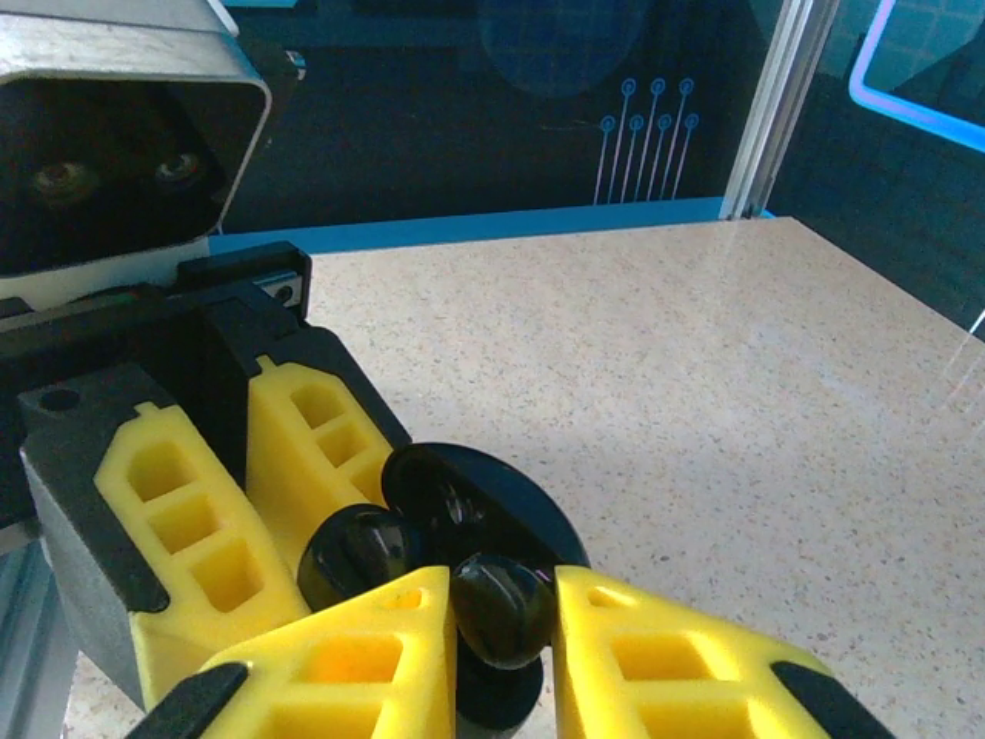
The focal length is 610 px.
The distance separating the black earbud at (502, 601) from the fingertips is 1.1 centimeters.
